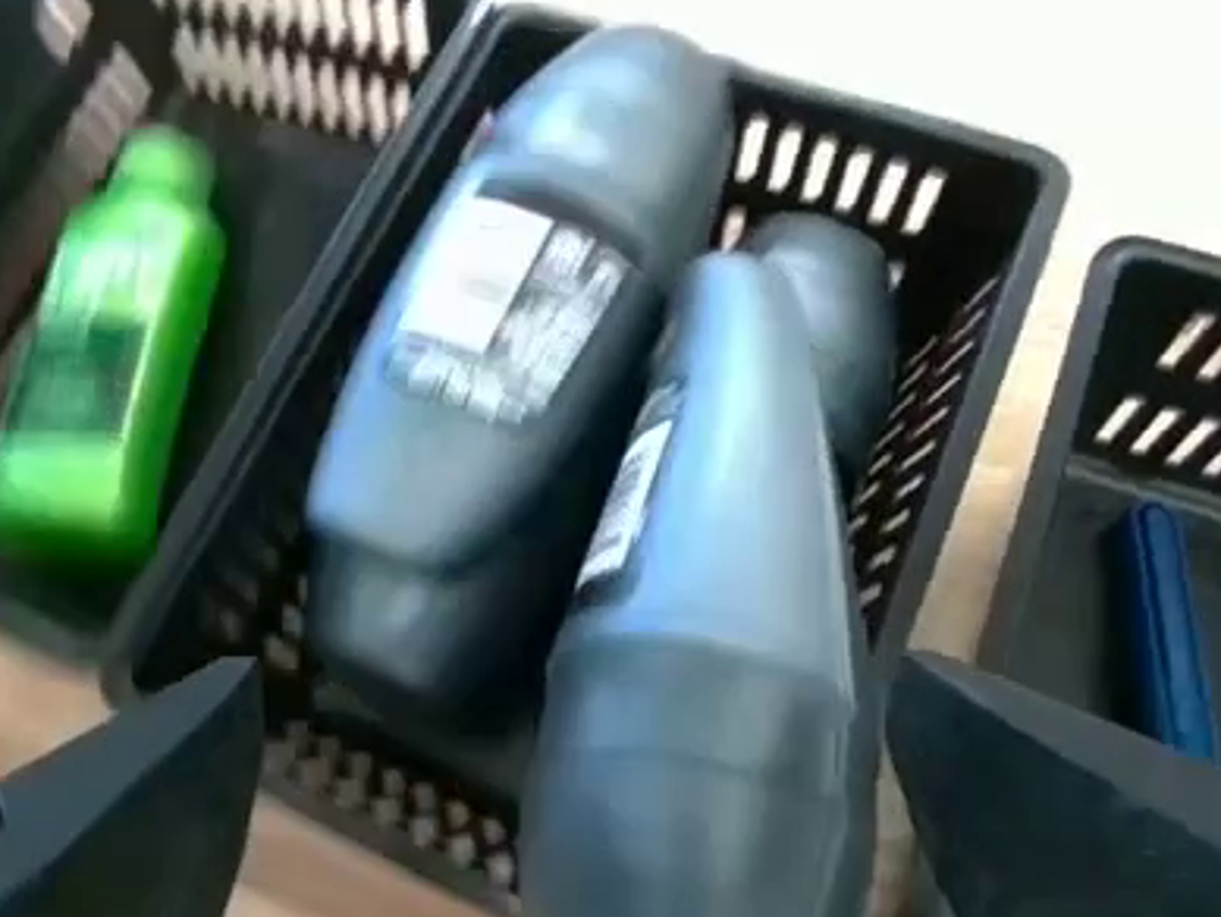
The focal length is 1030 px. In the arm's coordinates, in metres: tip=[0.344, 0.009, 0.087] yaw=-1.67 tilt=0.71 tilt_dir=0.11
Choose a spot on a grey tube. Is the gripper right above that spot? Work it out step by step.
Grey tube: at (714, 635)
Where the gripper would land: (609, 735)
Error right in the image ~ 0.012 m
Error up in the image ~ 0.011 m
Image right, in the arm's axes = (cos(yaw), sin(yaw)) = (cos(-1.67), sin(-1.67)) = (-0.099, -0.995)
Image up, in the arm's axes = (-sin(yaw), cos(yaw)) = (0.995, -0.099)
Move = error right * image right + error up * image up = 0.012 * (-0.099, -0.995) + 0.011 * (0.995, -0.099) = (0.010, -0.013) m
Goal = tip + move = (0.344, 0.009) + (0.010, -0.013) = (0.354, -0.004) m
Distance to move = sqrt(0.010**2 + (-0.013)**2) = 0.016 m
Lined up (within 0.02 m)? 0.016 < 0.02, so yes
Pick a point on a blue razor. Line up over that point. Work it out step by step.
Blue razor: at (1162, 620)
Where the gripper would land: (609, 735)
Error right in the image ~ 0.098 m
Error up in the image ~ 0.031 m
Image right, in the arm's axes = (cos(yaw), sin(yaw)) = (cos(-1.67), sin(-1.67)) = (-0.099, -0.995)
Image up, in the arm's axes = (-sin(yaw), cos(yaw)) = (0.995, -0.099)
Move = error right * image right + error up * image up = 0.098 * (-0.099, -0.995) + 0.031 * (0.995, -0.099) = (0.021, -0.101) m
Goal = tip + move = (0.344, 0.009) + (0.021, -0.101) = (0.365, -0.092) m
Distance to move = sqrt(0.021**2 + (-0.101)**2) = 0.103 m
Lined up to begin with (within 0.02 m)? 0.103 >= 0.02, so no
